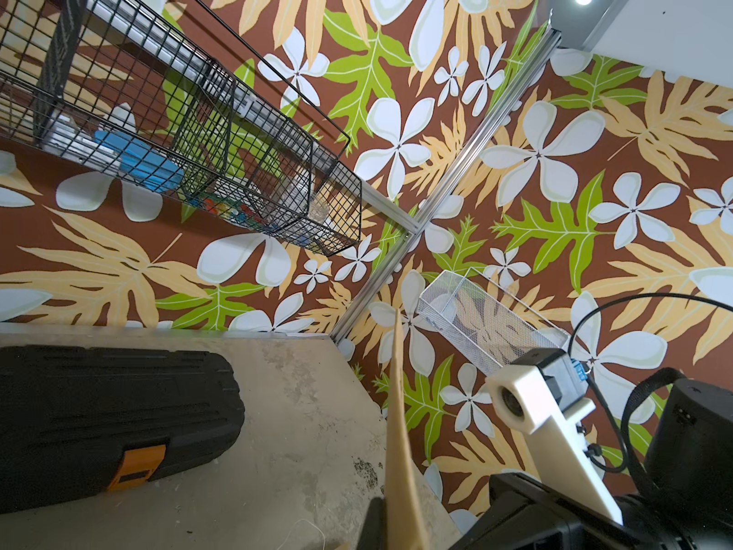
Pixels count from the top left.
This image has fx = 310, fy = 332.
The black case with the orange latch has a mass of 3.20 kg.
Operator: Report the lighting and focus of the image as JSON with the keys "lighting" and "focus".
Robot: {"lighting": "adequate, with a bright light at the top right", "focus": "mostly sharp"}
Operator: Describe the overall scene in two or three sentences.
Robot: A black case with an orange latch sits on a worn, light-coloured surface beside walls covered in a brown floral pattern with white flowers and green and tan leaves. A black wire basket holding a few items hangs at the upper left, and a white wire basket is mounted near the centre right. Part of a black and white device with cables is visible at the lower right.
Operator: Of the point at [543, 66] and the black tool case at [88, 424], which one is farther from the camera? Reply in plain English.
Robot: It's the point at [543, 66].
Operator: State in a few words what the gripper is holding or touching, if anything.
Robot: Nothing clearly visible in its grip
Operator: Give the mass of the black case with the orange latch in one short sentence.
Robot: The black case has a mass of 3.20 kg.
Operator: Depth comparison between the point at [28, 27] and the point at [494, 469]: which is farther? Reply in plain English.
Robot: The more distant is the point at [494, 469].
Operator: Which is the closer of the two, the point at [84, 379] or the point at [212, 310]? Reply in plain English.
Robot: The nearer one is the point at [84, 379].
